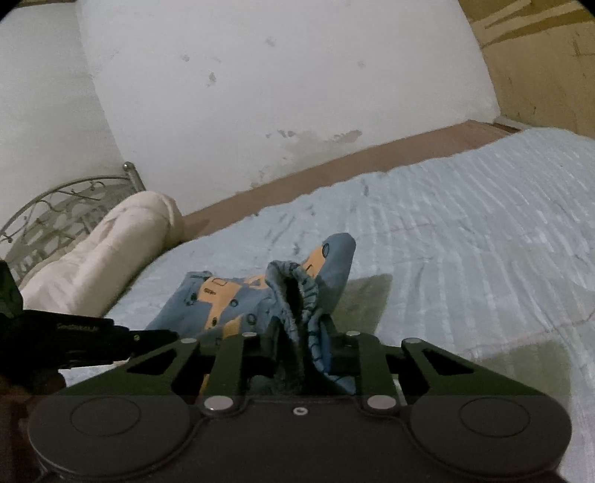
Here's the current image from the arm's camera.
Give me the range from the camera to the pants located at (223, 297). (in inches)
Its depth is about 9.2 in.
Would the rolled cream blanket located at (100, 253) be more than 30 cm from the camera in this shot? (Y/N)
Y.
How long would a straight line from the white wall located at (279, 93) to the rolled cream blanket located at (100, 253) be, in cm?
Just about 112.6 cm.
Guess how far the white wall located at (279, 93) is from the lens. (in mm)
1258 mm or so.
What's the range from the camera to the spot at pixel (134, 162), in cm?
Roughly 171.2 cm.
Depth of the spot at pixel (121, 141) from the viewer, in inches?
Roughly 64.6 in from the viewpoint.
